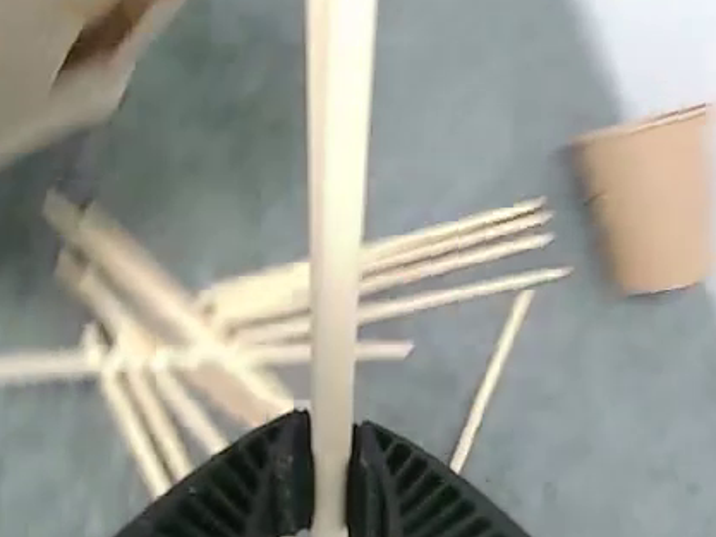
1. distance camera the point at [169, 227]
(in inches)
~12.3 inches
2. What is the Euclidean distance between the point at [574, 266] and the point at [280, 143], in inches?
~7.1 inches
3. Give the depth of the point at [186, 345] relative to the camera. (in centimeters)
~30.5 centimeters
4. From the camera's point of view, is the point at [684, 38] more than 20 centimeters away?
yes
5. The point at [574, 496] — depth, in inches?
~15.7 inches
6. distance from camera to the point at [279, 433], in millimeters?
~126 millimeters
